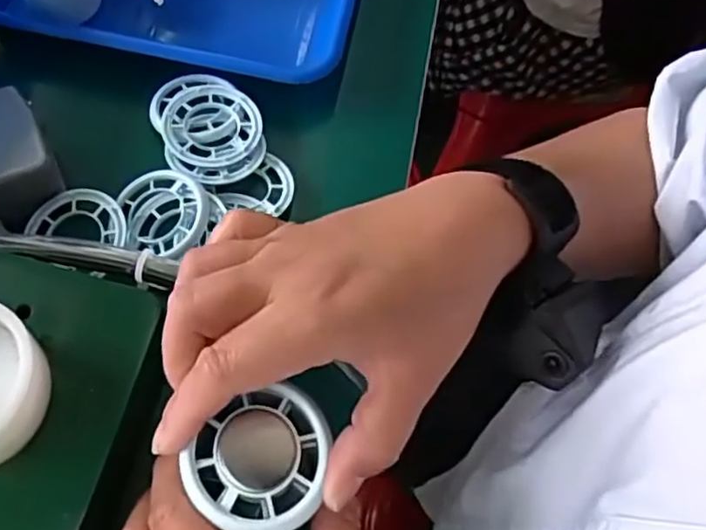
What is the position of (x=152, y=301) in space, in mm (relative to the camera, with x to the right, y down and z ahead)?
(-89, 16, 281)

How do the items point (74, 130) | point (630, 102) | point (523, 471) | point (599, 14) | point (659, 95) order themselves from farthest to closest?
point (630, 102) > point (599, 14) > point (74, 130) > point (659, 95) > point (523, 471)

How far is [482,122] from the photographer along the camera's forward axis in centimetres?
93.5

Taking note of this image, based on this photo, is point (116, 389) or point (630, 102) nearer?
point (116, 389)

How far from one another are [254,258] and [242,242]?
1.4 centimetres

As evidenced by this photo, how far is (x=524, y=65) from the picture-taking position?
0.795m

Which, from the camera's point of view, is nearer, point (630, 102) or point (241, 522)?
point (241, 522)

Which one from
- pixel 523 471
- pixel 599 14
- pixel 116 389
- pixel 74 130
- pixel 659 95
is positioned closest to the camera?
pixel 116 389

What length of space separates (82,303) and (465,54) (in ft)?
2.171

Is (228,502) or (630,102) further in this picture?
(630,102)

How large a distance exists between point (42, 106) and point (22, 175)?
0.414 ft

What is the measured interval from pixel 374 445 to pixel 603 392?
0.094m

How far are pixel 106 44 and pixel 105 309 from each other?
0.599 feet

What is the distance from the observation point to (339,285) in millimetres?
233

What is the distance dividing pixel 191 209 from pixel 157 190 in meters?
0.022

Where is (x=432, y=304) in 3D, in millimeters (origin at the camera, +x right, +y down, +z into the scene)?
(27, 13, 248)

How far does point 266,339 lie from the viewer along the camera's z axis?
0.227 meters

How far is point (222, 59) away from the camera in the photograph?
370mm

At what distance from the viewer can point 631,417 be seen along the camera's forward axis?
0.860 feet

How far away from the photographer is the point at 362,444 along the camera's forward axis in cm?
24.3

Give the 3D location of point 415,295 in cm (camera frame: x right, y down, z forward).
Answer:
(2.1, 1.0, 24.4)

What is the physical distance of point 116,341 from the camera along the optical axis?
270 mm

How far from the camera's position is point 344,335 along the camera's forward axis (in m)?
0.234
